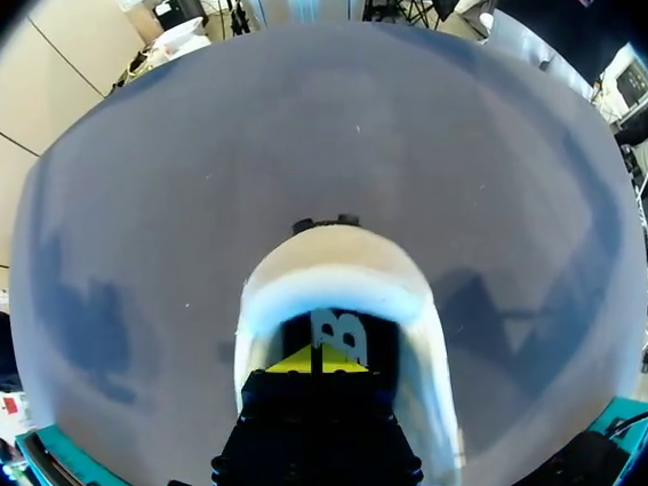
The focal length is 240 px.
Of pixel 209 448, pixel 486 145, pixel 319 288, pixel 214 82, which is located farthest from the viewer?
pixel 214 82

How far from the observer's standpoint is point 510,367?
0.143 meters

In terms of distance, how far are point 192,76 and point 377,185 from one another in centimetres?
27.6

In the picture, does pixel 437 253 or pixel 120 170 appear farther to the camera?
pixel 120 170

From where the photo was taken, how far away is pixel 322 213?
17.6 centimetres

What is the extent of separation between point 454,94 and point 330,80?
135mm

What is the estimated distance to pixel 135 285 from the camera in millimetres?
171

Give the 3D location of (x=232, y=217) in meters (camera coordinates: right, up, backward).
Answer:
(-0.071, 0.020, -0.179)

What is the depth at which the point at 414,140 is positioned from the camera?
0.187 metres

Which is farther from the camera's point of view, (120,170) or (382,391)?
(120,170)

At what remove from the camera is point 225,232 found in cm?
17.7

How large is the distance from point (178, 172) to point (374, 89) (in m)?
0.204

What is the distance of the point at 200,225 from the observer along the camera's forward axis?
179 millimetres

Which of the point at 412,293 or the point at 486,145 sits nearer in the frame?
the point at 412,293

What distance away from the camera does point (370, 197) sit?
0.582 ft

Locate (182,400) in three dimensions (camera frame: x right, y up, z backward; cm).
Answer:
(-12.2, -13.5, -14.9)

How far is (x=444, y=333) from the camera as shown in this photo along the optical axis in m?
0.155

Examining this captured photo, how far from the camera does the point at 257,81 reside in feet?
0.690

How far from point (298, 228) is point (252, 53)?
0.247 metres

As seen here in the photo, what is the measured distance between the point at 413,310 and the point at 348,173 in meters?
0.138

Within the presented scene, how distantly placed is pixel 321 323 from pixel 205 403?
0.139 meters

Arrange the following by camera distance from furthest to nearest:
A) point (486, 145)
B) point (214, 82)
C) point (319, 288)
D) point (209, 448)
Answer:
point (214, 82) → point (486, 145) → point (209, 448) → point (319, 288)

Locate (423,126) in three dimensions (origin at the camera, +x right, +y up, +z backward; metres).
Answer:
(0.091, 0.107, -0.190)
